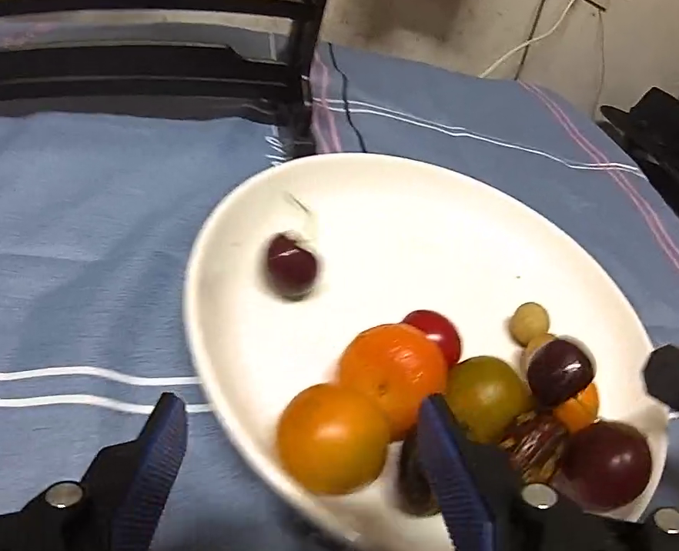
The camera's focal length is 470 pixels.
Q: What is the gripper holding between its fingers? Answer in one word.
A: Nothing
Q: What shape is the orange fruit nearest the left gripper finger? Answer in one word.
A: Round
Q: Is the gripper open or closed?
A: It is open
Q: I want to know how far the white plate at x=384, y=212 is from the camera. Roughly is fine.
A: 29cm
